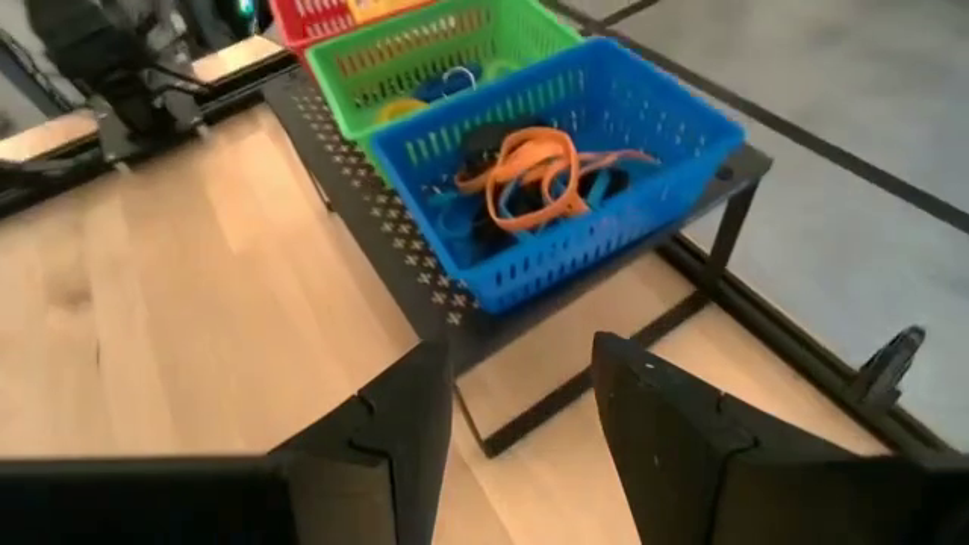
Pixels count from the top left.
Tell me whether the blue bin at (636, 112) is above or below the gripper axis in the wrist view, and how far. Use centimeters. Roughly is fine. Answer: 4 centimeters up
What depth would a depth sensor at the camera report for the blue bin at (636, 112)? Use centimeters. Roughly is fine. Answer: 28 centimeters
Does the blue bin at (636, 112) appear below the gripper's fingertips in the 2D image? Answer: no
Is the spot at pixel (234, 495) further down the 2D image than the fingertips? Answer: yes
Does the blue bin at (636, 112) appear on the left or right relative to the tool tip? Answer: right
